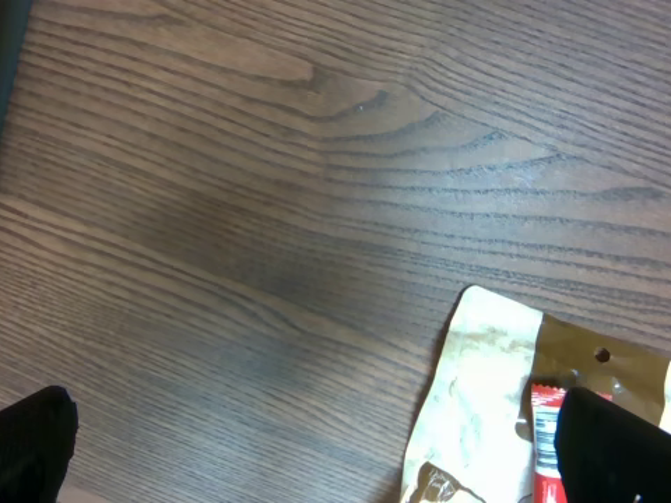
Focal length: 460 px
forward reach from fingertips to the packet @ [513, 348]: 12.3 centimetres
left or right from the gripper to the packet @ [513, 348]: right
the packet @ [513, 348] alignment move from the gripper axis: right 10.9 centimetres and down 8.0 centimetres
